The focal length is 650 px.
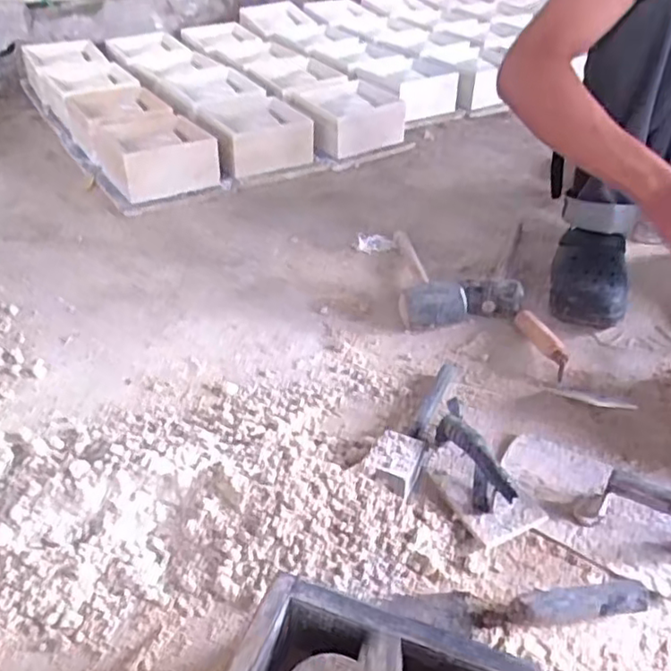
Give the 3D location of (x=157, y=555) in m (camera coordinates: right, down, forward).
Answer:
(-0.186, 0.230, 0.677)

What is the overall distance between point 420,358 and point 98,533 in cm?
51.1

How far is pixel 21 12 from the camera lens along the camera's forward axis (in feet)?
5.629

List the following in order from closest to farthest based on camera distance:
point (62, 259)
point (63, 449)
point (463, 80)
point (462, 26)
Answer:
1. point (63, 449)
2. point (62, 259)
3. point (463, 80)
4. point (462, 26)

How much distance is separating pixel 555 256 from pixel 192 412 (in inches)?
26.41

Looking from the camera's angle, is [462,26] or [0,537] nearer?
[0,537]

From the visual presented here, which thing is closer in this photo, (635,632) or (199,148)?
(635,632)

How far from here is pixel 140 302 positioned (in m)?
1.046

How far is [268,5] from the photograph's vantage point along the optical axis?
1.965 m

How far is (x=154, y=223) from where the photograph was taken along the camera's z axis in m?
1.239

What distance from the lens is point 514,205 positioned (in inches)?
53.55

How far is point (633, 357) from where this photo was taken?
96.9 centimetres

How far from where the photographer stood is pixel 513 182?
1.412 m

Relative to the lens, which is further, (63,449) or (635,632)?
(63,449)

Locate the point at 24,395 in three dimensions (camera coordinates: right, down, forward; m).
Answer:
(-0.420, 0.082, 0.874)

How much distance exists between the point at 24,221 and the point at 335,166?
2.117 ft

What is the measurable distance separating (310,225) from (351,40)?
782 millimetres

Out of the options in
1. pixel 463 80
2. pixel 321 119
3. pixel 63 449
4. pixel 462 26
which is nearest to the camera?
pixel 63 449

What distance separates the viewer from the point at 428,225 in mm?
1246

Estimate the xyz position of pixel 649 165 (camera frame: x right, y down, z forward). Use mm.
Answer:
(355, -192, 730)

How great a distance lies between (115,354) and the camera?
944mm

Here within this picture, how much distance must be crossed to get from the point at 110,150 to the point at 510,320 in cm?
82.8

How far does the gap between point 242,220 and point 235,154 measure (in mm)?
173
